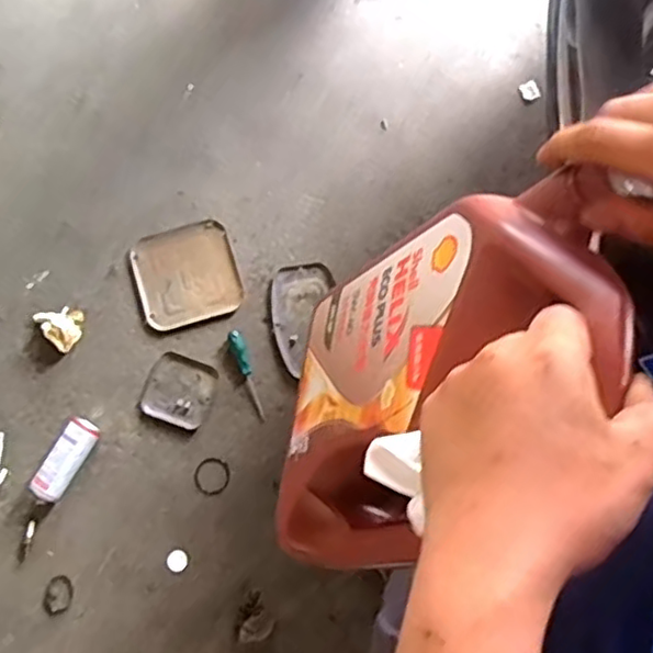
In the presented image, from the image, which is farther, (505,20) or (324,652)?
(505,20)

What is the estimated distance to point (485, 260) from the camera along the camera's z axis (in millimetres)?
414

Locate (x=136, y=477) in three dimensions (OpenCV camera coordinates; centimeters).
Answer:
(-37.9, 30.3, 138.2)

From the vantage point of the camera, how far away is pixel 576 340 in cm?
33.1

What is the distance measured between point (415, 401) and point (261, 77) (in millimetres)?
1416

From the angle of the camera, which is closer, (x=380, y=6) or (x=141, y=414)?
(x=141, y=414)

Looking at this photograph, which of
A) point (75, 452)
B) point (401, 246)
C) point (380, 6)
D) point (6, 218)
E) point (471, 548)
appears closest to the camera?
point (471, 548)

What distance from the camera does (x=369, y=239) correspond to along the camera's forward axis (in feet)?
5.06

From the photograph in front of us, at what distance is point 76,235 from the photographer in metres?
1.49

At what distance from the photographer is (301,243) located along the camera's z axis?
1.53 meters

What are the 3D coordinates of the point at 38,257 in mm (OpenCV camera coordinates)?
(-620, -149, 1476)

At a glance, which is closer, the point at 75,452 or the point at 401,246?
the point at 401,246

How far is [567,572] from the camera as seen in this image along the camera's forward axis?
0.29 m

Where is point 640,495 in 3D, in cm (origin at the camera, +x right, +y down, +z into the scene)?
(13.5, 7.3, 31.2)

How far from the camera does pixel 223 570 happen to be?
1.38 metres

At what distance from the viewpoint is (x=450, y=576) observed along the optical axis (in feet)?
0.95

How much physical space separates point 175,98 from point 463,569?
5.031 feet

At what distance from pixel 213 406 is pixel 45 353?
0.36 m

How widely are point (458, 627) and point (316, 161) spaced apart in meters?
1.38

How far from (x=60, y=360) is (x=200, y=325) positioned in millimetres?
296

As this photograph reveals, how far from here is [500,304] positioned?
1.317 feet

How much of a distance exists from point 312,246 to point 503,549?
4.189 feet

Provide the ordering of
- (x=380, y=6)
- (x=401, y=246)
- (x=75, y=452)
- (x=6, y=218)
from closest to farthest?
(x=401, y=246), (x=75, y=452), (x=6, y=218), (x=380, y=6)
